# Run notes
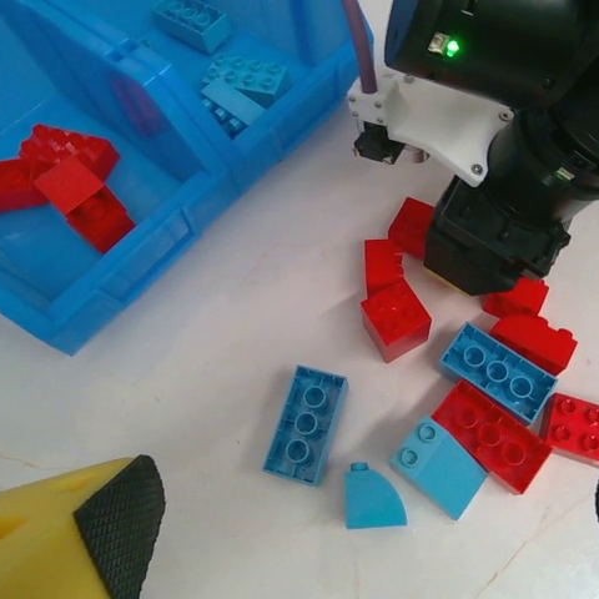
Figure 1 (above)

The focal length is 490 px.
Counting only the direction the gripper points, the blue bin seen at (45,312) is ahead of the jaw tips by 177 millimetres.
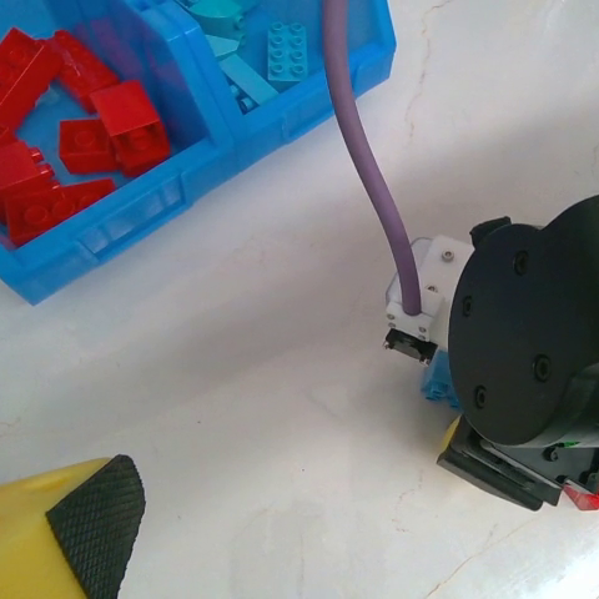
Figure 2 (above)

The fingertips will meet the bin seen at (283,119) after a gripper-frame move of 62 millimetres to the left, 38 millimetres up and 284 millimetres forward.
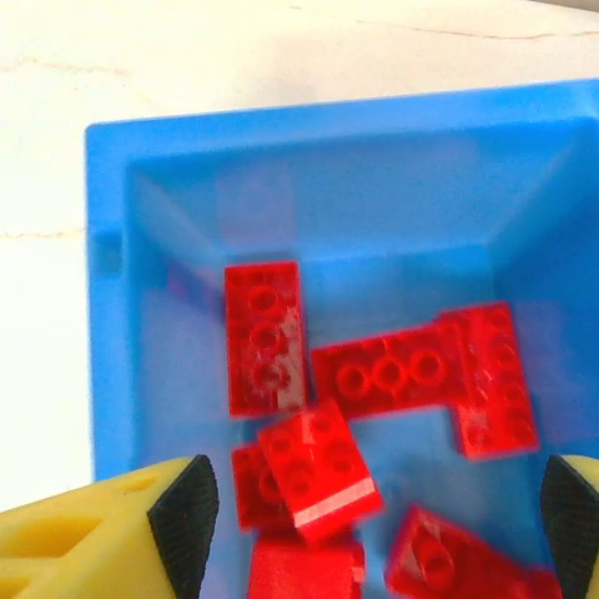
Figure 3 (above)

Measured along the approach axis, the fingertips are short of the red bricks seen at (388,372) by 102 millimetres.
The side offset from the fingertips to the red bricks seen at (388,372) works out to 5 millimetres to the right.
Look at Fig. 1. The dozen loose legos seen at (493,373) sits 217 millimetres from the gripper's fingertips.
